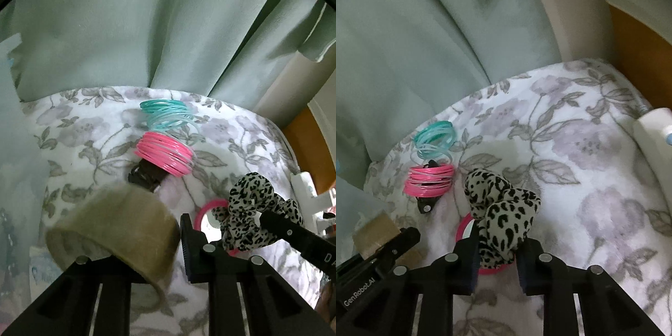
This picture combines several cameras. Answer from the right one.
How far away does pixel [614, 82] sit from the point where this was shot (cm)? 17.6
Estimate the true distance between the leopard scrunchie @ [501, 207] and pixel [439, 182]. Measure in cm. 11.7
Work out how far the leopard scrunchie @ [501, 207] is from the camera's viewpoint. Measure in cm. 10.2
